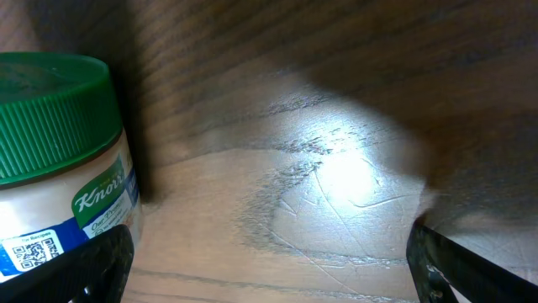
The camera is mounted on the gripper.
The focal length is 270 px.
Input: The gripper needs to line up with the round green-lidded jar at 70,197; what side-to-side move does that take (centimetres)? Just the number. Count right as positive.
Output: -6.1
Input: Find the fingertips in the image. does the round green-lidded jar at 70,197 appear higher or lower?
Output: higher
